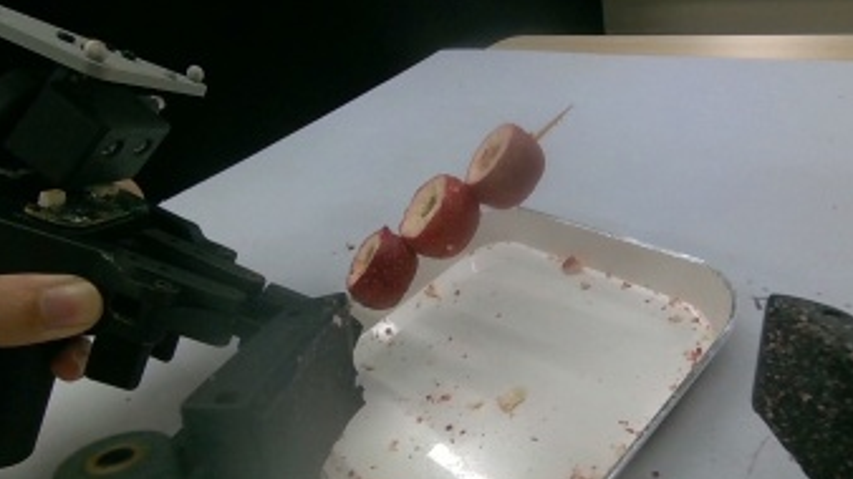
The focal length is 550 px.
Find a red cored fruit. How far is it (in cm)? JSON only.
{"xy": [505, 167], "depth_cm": 18.6}
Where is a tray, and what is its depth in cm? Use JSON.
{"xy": [546, 341], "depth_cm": 21.6}
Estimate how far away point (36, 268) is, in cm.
16.9
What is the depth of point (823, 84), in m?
0.323
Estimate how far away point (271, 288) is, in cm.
21.1
